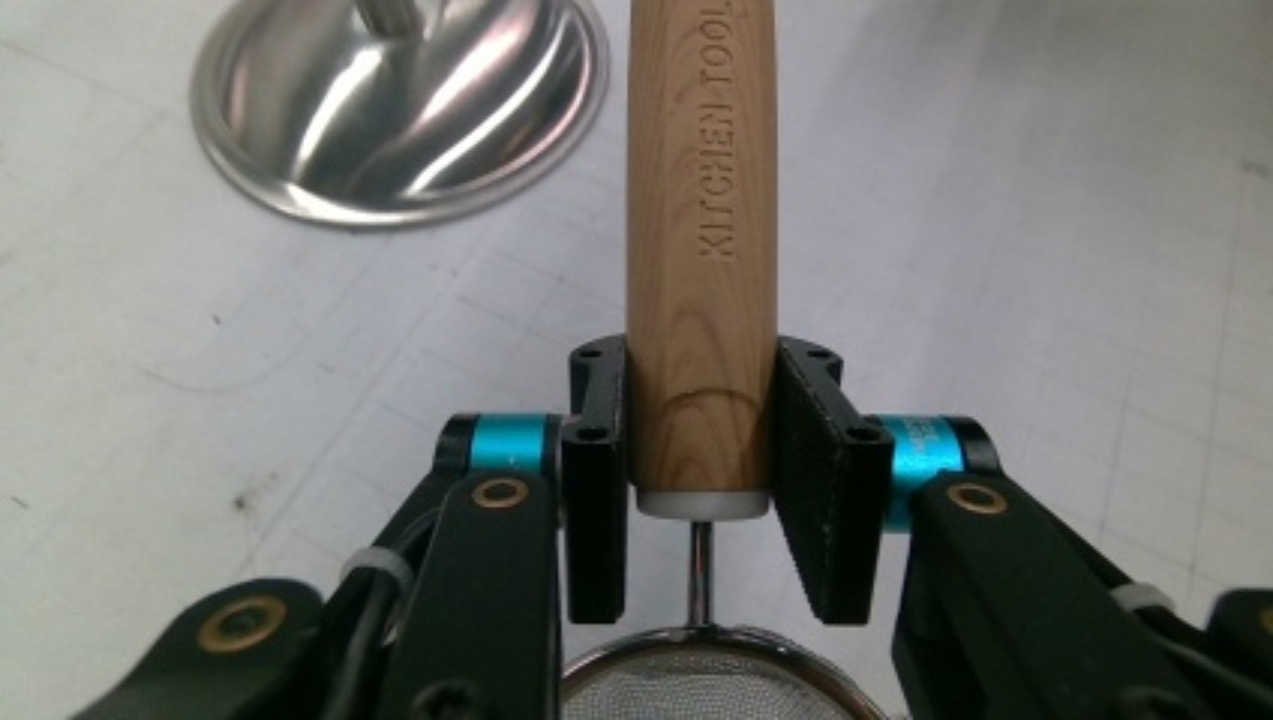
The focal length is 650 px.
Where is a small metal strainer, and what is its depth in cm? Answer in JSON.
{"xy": [704, 670], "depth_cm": 8.5}
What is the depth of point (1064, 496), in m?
0.178
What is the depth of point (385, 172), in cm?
21.2
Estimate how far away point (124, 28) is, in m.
0.244
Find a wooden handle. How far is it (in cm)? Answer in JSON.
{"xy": [701, 82], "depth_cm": 8.6}
